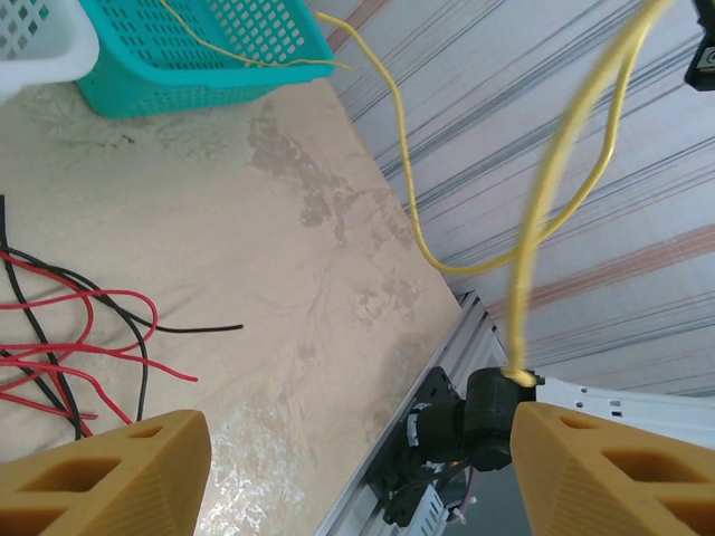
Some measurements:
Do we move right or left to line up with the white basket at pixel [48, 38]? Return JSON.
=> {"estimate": "left"}
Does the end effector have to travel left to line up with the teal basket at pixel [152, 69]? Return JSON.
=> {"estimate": true}
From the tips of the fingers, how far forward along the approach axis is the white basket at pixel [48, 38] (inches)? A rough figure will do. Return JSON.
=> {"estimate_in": 9}
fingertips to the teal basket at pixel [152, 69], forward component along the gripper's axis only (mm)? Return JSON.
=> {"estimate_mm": 249}
